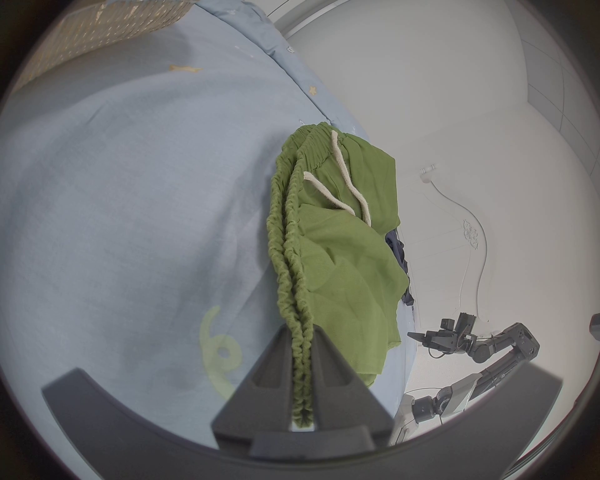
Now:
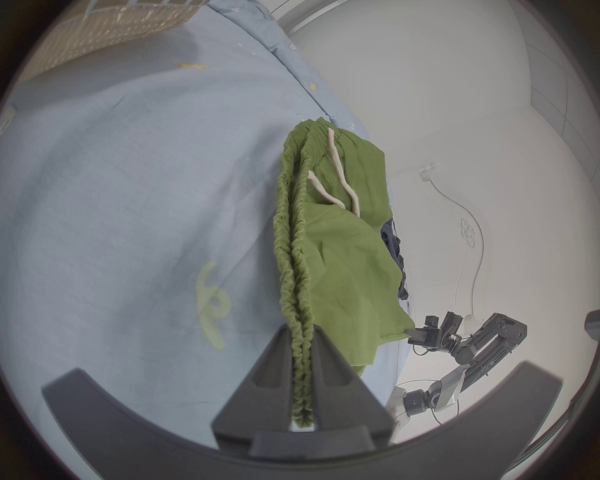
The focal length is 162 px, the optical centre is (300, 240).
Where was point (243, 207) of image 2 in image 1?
[248, 234]
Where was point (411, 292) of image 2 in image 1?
[415, 297]
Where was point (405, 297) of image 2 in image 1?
[411, 303]
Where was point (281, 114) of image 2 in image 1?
[283, 120]
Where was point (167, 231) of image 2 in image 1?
[158, 278]
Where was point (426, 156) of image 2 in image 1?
[425, 157]
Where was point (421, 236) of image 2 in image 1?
[423, 239]
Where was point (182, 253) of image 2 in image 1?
[179, 303]
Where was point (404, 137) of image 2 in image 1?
[403, 139]
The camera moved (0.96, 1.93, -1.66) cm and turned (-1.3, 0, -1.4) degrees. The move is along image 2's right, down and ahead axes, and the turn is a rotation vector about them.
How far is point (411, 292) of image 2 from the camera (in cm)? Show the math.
Same point in image 1: (415, 297)
Lens distortion: too large to triangulate
Depth by eye ≈ 97.9 cm
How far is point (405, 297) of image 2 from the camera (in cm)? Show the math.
Same point in image 1: (411, 303)
Lens distortion: too large to triangulate
Depth by eye ≈ 62.2 cm
